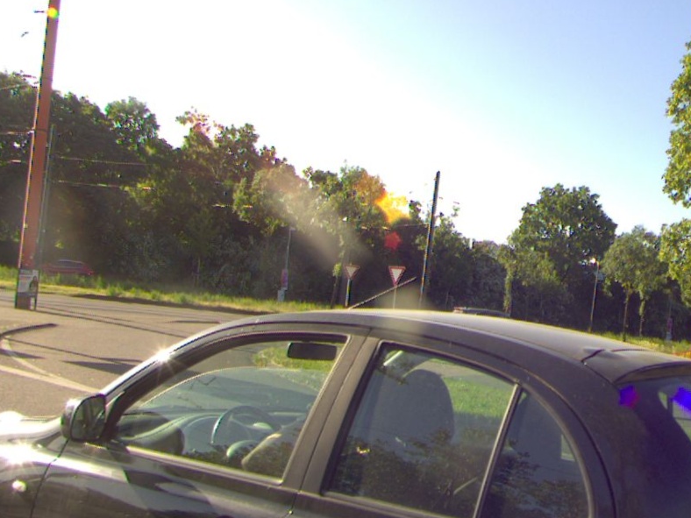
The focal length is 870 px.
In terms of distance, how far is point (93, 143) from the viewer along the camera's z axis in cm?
6683

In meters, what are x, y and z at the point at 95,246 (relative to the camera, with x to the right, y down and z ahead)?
(-18.87, -0.77, 72.03)

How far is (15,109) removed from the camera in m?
67.1

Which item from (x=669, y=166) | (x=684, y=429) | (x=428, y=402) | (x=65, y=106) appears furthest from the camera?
(x=65, y=106)

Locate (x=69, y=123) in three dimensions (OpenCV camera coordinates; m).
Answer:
(-19.30, -9.23, 68.10)

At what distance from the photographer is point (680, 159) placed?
20.0m

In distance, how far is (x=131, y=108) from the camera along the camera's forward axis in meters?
76.2

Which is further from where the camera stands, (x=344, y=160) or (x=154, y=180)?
(x=154, y=180)

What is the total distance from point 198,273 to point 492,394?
7343cm

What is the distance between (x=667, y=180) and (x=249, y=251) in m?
56.0

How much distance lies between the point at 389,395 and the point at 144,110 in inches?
3045

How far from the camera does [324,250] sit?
80.1 m

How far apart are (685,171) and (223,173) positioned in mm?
58240

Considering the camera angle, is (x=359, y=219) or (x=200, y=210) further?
(x=200, y=210)

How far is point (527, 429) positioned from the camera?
296cm

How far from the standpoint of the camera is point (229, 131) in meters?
81.4

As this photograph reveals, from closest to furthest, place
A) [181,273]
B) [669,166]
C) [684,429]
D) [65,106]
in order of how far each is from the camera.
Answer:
[684,429]
[669,166]
[65,106]
[181,273]

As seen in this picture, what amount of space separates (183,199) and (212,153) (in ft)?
15.0

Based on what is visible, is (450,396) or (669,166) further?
(669,166)

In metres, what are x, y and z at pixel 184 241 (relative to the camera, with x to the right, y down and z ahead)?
(-13.11, -1.31, 77.30)

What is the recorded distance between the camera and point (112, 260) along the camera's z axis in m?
71.9

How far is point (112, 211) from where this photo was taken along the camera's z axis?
2959 inches

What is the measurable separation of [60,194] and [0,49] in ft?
150
